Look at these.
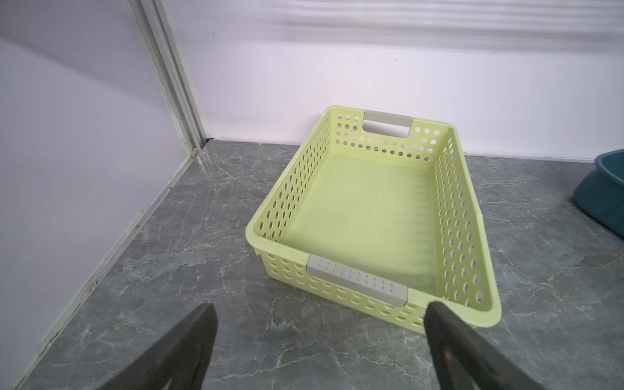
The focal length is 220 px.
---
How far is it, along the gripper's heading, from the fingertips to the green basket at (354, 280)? 6.3 cm.
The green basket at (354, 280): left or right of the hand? Right.
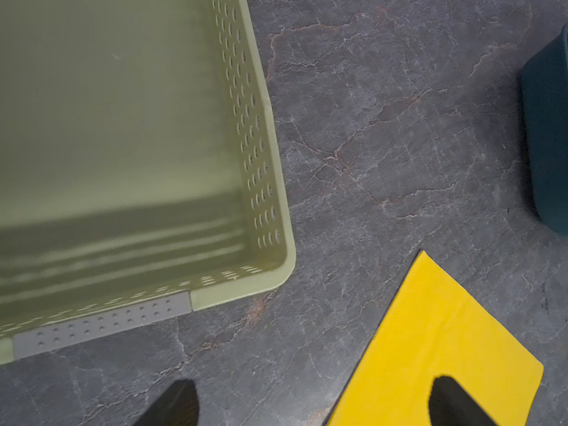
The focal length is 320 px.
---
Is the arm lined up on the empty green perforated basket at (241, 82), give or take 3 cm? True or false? False.
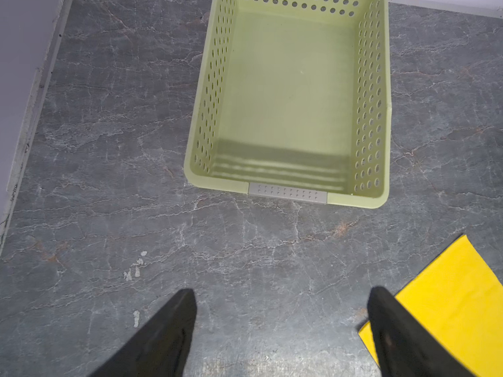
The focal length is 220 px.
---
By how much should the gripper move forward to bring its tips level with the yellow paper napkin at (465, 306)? 12.9 cm.
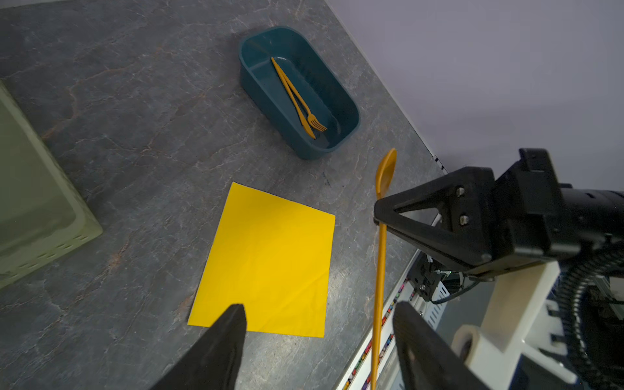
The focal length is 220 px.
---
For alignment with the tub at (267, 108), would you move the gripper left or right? Left.
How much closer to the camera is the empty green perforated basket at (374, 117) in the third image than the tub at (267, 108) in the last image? 13.1 cm.
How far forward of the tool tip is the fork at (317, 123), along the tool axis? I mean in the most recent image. 42.9 cm.
